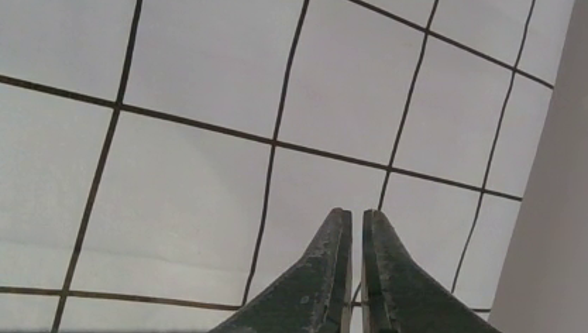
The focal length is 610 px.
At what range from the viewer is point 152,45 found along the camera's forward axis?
26.4cm

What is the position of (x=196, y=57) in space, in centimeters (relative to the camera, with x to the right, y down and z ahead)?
(-4.2, -4.8, 27.4)

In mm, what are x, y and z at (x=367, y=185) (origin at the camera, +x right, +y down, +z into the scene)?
(42, 10, 336)

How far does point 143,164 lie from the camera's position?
0.892ft

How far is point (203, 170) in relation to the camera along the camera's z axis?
0.939 feet

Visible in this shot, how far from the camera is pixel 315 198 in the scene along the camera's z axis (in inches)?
12.59

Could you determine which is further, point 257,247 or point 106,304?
point 257,247

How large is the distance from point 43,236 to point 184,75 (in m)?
0.087

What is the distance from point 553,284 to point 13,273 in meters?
0.354

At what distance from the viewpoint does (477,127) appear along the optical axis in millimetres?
370

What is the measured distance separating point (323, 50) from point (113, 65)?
102 mm

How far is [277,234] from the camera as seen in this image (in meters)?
0.313

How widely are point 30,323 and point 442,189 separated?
229 millimetres

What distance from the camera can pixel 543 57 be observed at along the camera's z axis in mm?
389

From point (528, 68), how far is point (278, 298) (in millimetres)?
342

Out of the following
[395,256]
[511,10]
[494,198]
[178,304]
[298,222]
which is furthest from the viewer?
[494,198]

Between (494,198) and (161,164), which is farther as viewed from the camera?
(494,198)

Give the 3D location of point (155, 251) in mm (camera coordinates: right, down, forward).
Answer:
(-61, 38, 283)

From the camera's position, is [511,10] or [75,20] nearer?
[75,20]

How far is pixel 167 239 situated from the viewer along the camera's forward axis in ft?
0.933

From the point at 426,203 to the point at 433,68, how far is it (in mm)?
81

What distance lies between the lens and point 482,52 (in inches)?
14.14

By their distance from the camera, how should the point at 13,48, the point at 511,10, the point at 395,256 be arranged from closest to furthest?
1. the point at 395,256
2. the point at 13,48
3. the point at 511,10
